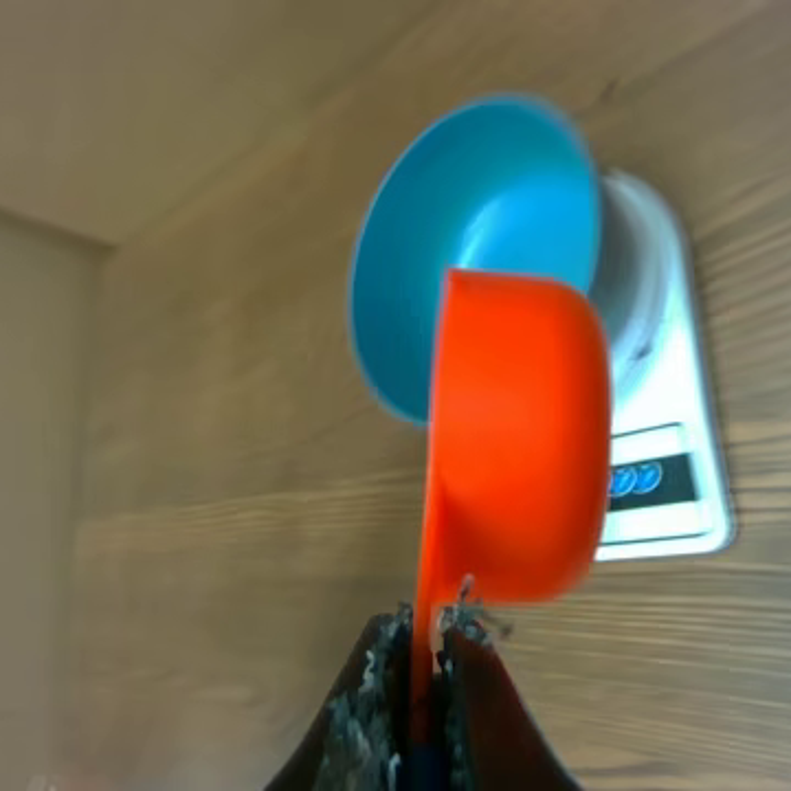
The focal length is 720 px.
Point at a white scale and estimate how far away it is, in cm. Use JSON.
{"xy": [671, 504], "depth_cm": 34.4}
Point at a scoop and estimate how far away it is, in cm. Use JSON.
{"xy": [519, 403], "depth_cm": 10.0}
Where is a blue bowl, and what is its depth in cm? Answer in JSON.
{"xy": [484, 205], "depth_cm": 41.7}
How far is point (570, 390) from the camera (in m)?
0.102
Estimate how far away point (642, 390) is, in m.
0.359
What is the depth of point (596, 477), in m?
0.102
